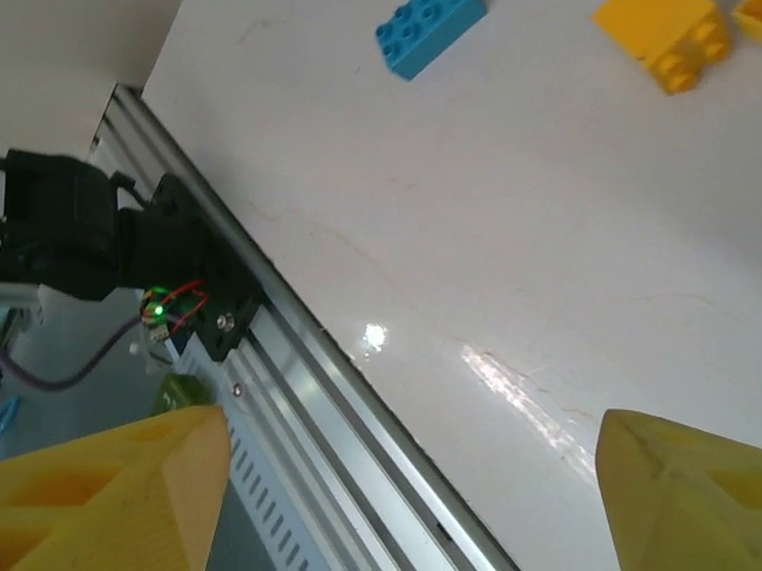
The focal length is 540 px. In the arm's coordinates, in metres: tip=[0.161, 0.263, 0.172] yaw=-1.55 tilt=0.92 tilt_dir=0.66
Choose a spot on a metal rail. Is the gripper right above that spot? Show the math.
Metal rail: at (326, 379)
Going straight down, the gripper lands at: (660, 396)
Error right in the image ≈ -0.200 m
Error up in the image ≈ 0.003 m
Image right, in the arm's axes = (cos(yaw), sin(yaw)) = (cos(-1.55), sin(-1.55)) = (0.021, -1.000)
Image up, in the arm's axes = (-sin(yaw), cos(yaw)) = (1.000, 0.021)
Move = error right · image right + error up · image up = -0.200 · (0.021, -1.000) + 0.003 · (1.000, 0.021) = (-0.001, 0.200) m
New position = tip + move = (0.161, 0.263) + (-0.001, 0.200) = (0.160, 0.463) m
Distance to move = √((-0.001)² + 0.200²) = 0.200 m
Lined up (within 0.02 m)? 0.200 ≥ 0.02, so no
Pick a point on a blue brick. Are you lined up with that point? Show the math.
Blue brick: at (432, 21)
Going straight down, the gripper lands at: (660, 396)
Error right in the image ≈ -0.097 m
Error up in the image ≈ 0.201 m
Image right, in the arm's axes = (cos(yaw), sin(yaw)) = (cos(-1.55), sin(-1.55)) = (0.021, -1.000)
Image up, in the arm's axes = (-sin(yaw), cos(yaw)) = (1.000, 0.021)
Move = error right · image right + error up · image up = -0.097 · (0.021, -1.000) + 0.201 · (1.000, 0.021) = (0.199, 0.101) m
New position = tip + move = (0.161, 0.263) + (0.199, 0.101) = (0.360, 0.364) m
Distance to move = √(0.199² + 0.101²) = 0.223 m
Lined up (within 0.02 m)? 0.223 ≥ 0.02, so no
